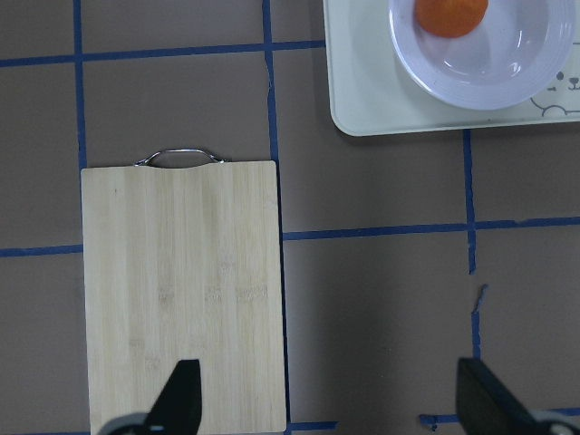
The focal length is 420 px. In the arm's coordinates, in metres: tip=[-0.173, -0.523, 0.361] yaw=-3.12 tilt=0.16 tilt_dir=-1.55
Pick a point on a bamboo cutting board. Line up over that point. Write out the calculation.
Bamboo cutting board: pixel (182, 242)
Where the gripper would land: (305, 278)
Gap right in the picture: about -0.151 m
Gap up in the picture: about 0.048 m
Picture right, in the arm's axes = (cos(yaw), sin(yaw)) = (cos(-3.12), sin(-3.12)) = (-1.000, -0.022)
Picture up, in the arm's axes = (-sin(yaw), cos(yaw)) = (0.022, -1.000)
Move = gap right * picture right + gap up * picture up = -0.151 * (-1.000, -0.022) + 0.048 * (0.022, -1.000) = (0.152, -0.045) m
Target = tip + move = (-0.173, -0.523) + (0.152, -0.045) = (-0.021, -0.568) m
Distance to move = sqrt(0.152^2 + (-0.045)^2) = 0.159 m
Lined up to begin with (within 0.02 m)? 0.159 >= 0.02, so no
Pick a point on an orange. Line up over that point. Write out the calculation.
Orange: pixel (448, 18)
Where the gripper would land: (305, 278)
Gap right in the picture: about 0.163 m
Gap up in the picture: about 0.293 m
Picture right, in the arm's axes = (cos(yaw), sin(yaw)) = (cos(-3.12), sin(-3.12)) = (-1.000, -0.022)
Picture up, in the arm's axes = (-sin(yaw), cos(yaw)) = (0.022, -1.000)
Move = gap right * picture right + gap up * picture up = 0.163 * (-1.000, -0.022) + 0.293 * (0.022, -1.000) = (-0.157, -0.297) m
Target = tip + move = (-0.173, -0.523) + (-0.157, -0.297) = (-0.330, -0.820) m
Distance to move = sqrt((-0.157)^2 + (-0.297)^2) = 0.336 m
Lined up to begin with (within 0.02 m)? 0.336 >= 0.02, so no
